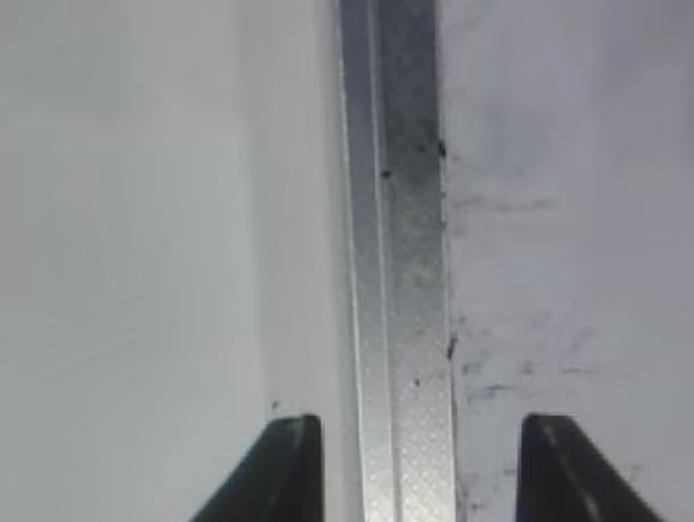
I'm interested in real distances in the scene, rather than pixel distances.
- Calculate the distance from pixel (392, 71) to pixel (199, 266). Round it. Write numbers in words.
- five centimetres
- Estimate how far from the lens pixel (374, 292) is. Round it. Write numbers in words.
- eighteen centimetres
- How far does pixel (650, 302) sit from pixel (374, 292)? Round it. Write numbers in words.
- five centimetres
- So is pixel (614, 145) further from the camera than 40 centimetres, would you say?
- no
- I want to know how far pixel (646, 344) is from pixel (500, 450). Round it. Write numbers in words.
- three centimetres
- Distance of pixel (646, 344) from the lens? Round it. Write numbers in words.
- eighteen centimetres
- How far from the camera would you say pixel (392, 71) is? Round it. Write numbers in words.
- seventeen centimetres
